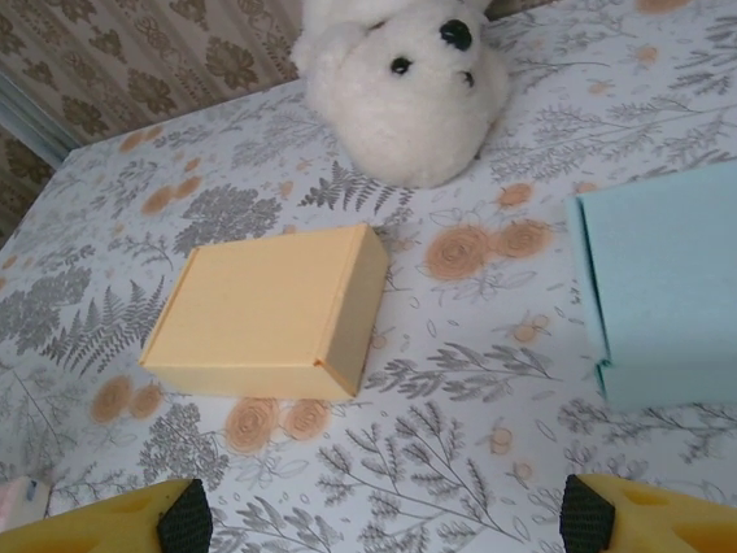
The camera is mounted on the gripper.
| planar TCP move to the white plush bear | right: 0.5 inches and up: 2.8 inches |
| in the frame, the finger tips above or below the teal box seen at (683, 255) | below |
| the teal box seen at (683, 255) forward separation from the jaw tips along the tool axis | 5.6 inches |
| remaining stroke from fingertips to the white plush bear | 11.0 inches |
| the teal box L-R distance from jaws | right: 5.3 inches |
